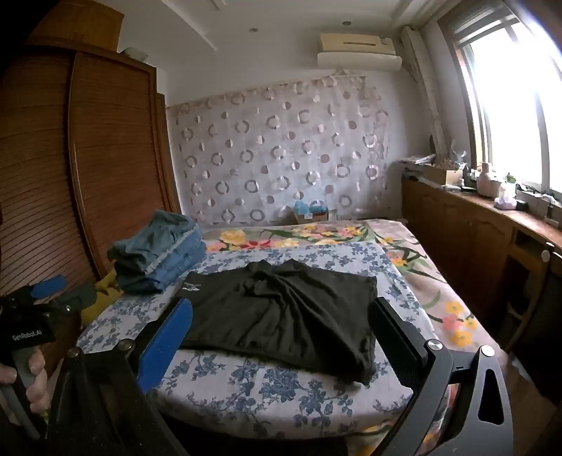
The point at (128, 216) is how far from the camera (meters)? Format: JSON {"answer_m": 0.997}
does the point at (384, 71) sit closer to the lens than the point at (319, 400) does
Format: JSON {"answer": false}
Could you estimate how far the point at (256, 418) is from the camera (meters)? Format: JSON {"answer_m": 0.174}
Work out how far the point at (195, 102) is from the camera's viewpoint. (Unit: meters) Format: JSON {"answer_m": 1.928}
